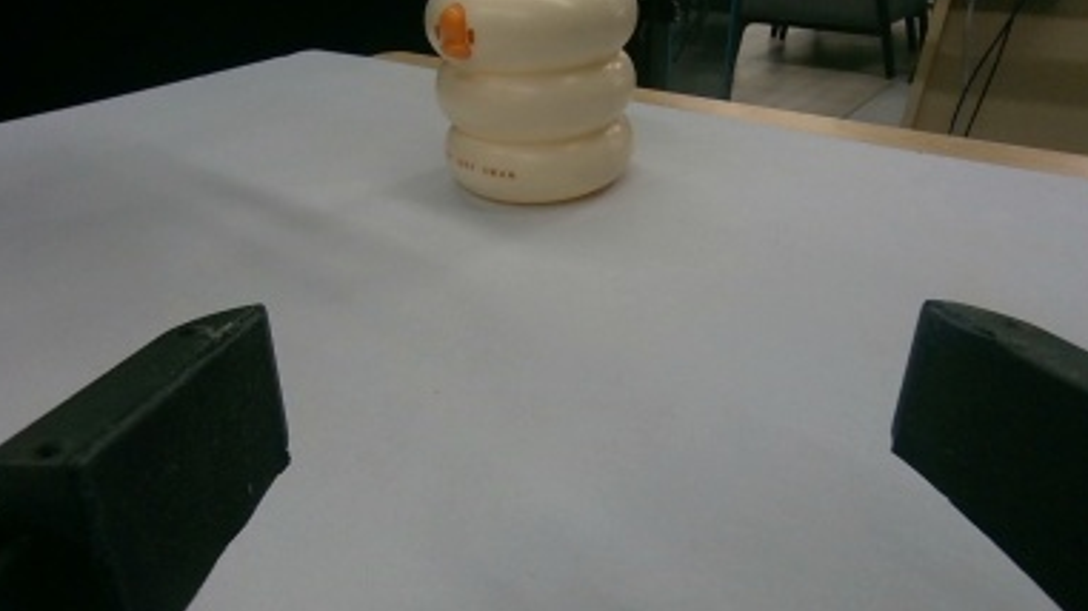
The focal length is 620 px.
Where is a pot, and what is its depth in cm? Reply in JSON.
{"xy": [532, 92], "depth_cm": 28.4}
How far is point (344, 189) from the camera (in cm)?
35.6
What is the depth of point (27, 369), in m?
0.232
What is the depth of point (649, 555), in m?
0.154
